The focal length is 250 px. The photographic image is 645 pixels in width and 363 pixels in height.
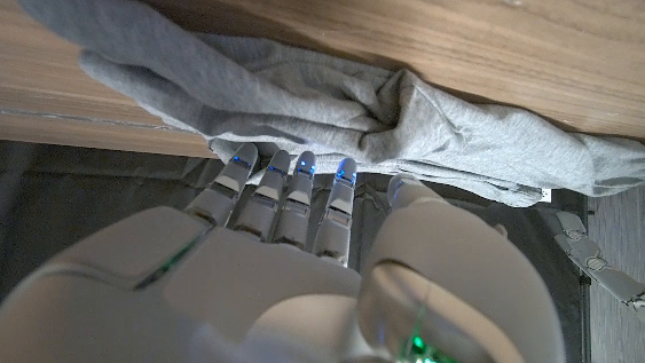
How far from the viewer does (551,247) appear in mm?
862

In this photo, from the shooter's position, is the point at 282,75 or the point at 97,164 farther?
the point at 97,164

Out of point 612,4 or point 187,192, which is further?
point 187,192

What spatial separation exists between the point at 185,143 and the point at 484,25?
0.39 meters

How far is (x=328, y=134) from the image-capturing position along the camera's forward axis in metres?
0.12

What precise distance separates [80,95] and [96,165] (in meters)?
0.37

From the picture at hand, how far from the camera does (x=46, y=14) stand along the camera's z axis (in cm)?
8.4

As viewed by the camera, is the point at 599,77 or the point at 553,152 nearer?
the point at 599,77

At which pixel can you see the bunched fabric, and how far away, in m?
(328, 95), 0.119 m

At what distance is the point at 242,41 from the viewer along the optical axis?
0.11 metres

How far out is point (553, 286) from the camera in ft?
2.76

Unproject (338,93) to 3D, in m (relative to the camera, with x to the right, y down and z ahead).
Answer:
(0.007, -0.039, 0.122)

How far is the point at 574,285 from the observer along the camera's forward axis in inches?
33.94

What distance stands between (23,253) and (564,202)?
1431 mm

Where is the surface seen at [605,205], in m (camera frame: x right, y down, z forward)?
(1.617, 0.128, 1.532)

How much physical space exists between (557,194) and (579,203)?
0.290 ft

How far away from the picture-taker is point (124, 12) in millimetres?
84

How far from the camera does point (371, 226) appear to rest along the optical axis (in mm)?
650
